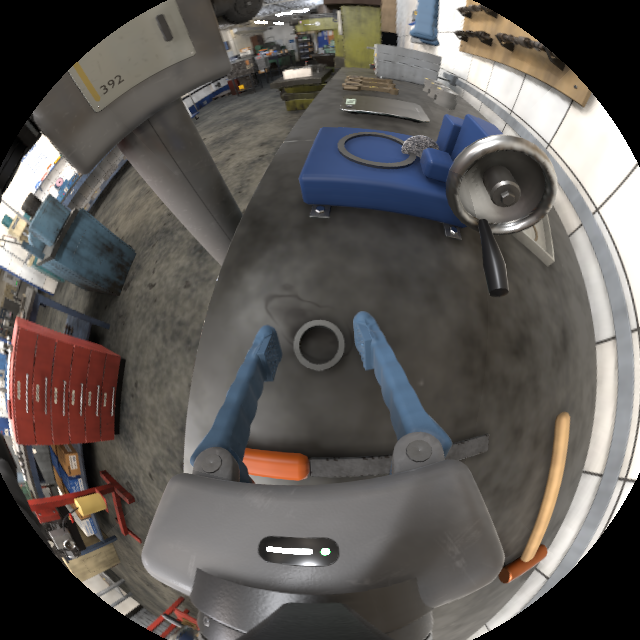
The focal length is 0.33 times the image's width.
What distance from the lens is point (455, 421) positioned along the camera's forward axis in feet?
0.54

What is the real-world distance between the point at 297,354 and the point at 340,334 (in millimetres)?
43

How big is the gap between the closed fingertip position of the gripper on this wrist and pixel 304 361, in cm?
2.7

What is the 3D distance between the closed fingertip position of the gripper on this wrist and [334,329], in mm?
24

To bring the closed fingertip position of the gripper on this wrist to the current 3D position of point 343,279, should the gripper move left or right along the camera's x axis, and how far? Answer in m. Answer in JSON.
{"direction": "right", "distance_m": 0.027}

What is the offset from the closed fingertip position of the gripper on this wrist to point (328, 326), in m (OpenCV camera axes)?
(0.011, -0.008, 0.018)

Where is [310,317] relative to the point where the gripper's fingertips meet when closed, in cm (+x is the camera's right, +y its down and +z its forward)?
(-0.6, -1.7, 2.9)

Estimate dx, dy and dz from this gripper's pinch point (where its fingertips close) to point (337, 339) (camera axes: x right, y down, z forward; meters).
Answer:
(0.019, 0.004, 0.022)

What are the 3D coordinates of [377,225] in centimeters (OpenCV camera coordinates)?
(6.8, -11.2, 23.1)

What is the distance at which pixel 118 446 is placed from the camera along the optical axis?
95.6cm

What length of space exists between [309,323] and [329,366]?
0.142 ft

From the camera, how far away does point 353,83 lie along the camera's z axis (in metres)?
0.41

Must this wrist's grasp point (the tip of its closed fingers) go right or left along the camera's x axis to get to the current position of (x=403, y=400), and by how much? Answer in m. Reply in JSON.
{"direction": "right", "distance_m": 0.040}

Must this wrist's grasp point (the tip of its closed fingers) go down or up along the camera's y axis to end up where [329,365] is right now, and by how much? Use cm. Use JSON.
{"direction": "down", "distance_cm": 2.6}

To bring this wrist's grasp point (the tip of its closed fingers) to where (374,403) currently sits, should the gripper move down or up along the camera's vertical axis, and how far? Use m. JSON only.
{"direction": "down", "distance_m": 0.061}

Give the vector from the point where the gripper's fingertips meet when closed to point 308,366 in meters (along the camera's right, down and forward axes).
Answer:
(-0.007, 0.027, 0.009)

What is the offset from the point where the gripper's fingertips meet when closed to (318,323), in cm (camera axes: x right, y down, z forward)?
(0.2, -1.1, 1.9)

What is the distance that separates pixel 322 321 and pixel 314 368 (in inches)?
1.71

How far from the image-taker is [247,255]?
23.4 centimetres

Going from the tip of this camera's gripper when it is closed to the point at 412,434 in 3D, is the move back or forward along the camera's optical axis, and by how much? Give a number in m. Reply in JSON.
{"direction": "back", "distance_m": 0.111}
